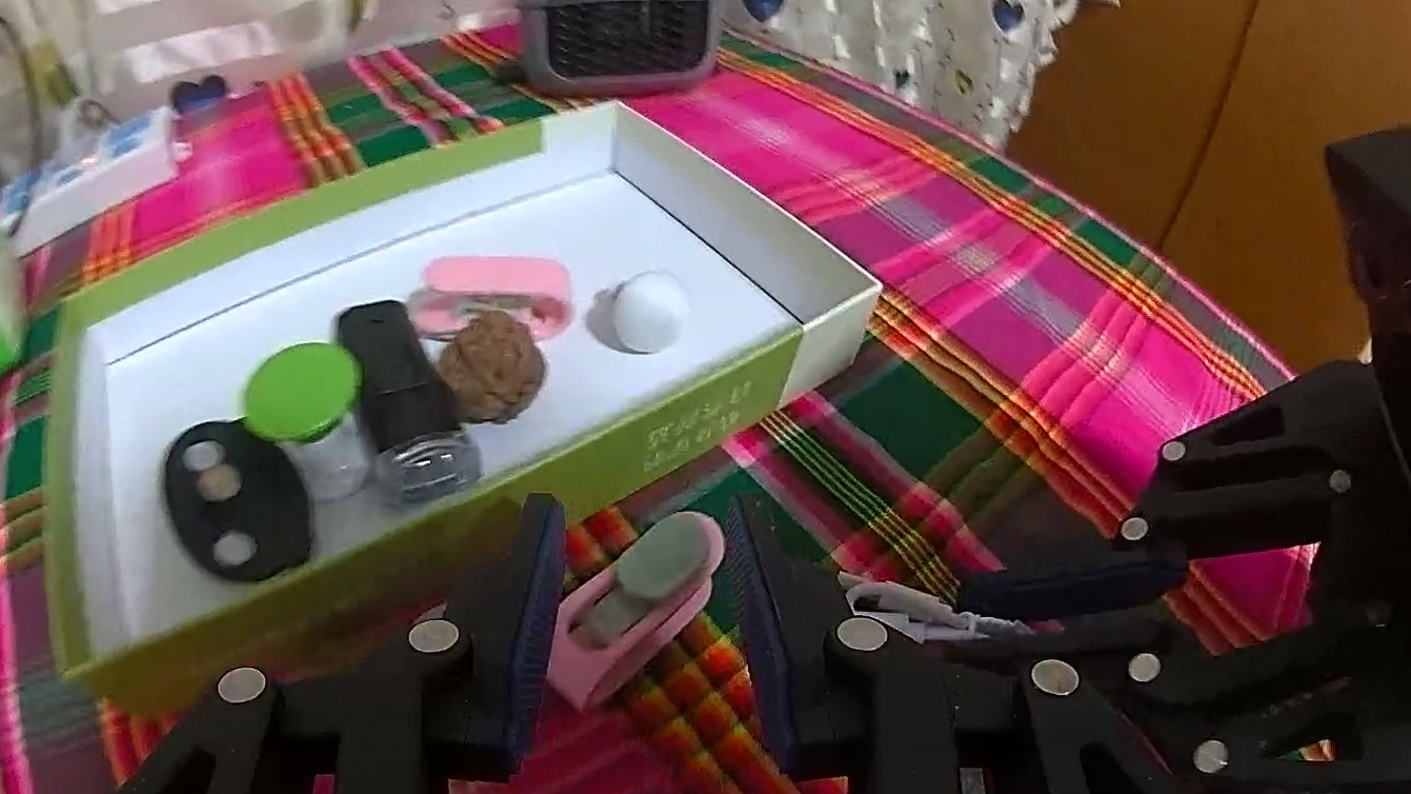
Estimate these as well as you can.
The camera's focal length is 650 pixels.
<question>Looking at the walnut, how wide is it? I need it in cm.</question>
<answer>Somewhere near 2.6 cm.</answer>
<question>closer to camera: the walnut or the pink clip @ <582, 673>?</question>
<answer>Going with the pink clip.</answer>
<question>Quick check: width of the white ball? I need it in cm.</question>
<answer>Best guess: 2.4 cm.</answer>
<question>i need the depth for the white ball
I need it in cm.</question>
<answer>The camera is 19.6 cm from the white ball.</answer>
